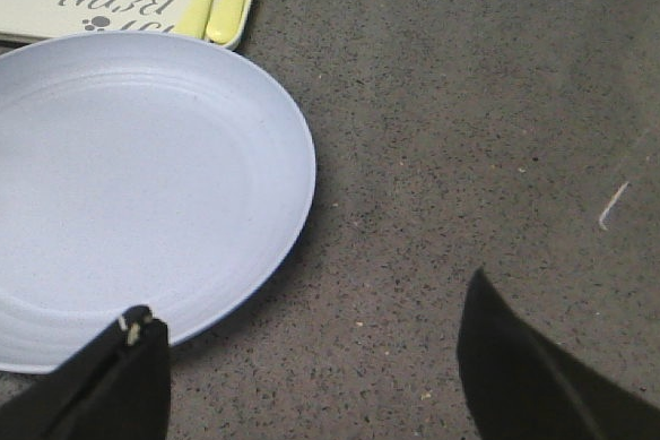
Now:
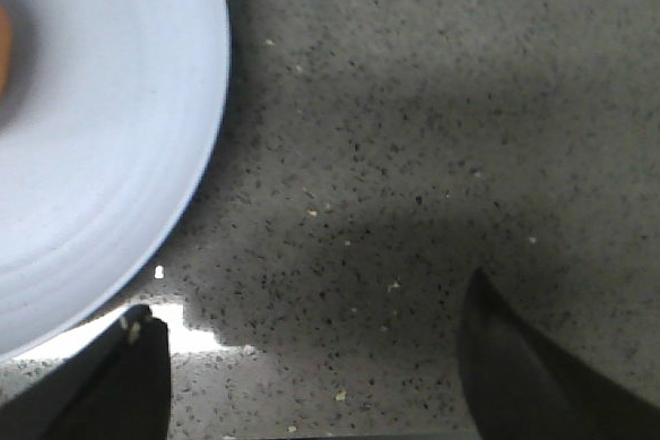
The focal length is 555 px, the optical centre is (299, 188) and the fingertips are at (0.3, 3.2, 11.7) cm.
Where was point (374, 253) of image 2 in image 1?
[409, 366]
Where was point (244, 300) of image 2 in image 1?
[294, 387]
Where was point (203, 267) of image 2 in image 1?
[264, 353]
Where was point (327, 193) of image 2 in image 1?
[372, 312]
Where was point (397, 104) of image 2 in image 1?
[429, 257]
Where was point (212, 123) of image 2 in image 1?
[294, 232]
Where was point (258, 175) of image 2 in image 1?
[318, 290]
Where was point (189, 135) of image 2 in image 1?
[273, 242]
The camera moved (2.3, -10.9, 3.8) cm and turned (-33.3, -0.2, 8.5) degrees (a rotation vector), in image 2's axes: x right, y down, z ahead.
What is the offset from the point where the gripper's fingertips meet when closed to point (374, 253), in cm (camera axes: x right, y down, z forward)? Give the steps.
Same point in image 1: (409, 366)
Lens distortion: small
Corrected for the turn = (409, 366) rotated by (33.3, 0.2, -8.5) degrees = (411, 16)
Shift in y = 16 - 253 = -237 px
Pixels from centre = 16 - 188 = -172 px
Depth = (focal length * move down - pixels from centre * move ahead) / shift = (555 * (-10.9) - (-172) * 3.8) / (-237) = (-6049.5 - (-653.6)) / (-237) = -5395.9 / (-237) = 22.8 cm
Right of the camera = (x - centre x) * depth / focal length = (374 - 299) * 22.8 / 555 = 3.1 cm
Down from the camera = (y - centre y) * depth / focal length = (253 - 188) * 22.8 / 555 = 2.7 cm
From the fingertips = (right, down, depth) - fingertips = (3.1, 2.7, 22.8) - (0.3, 3.2, 11.7) = (2.8, -0.5, 11.1) cm
Is that point where the fingertips would close? no
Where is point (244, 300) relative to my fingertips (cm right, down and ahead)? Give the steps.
Same point in image 1: (294, 387)
Lens distortion: small
Corrected for the turn = (294, 387) rotated by (33.3, 0.2, -8.5) degrees = (301, 54)
Shift in y = 54 - 300 = -246 px
Pixels from centre = 54 - 188 = -134 px
Depth = (focal length * move down - pixels from centre * move ahead) / shift = (555 * (-10.9) - (-134) * 3.8) / (-246) = (-6049.5 - (-509.2)) / (-246) = -5540.3 / (-246) = 22.5 cm
Right of the camera = (x - centre x) * depth / focal length = (244 - 299) * 22.5 / 555 = -2.2 cm
Down from the camera = (y - centre y) * depth / focal length = (300 - 188) * 22.5 / 555 = 4.5 cm
From the fingertips = (right, down, depth) - fingertips = (-2.2, 4.5, 22.5) - (0.3, 3.2, 11.7) = (-2.5, 1.3, 10.8) cm
Is that point where the fingertips would close? no
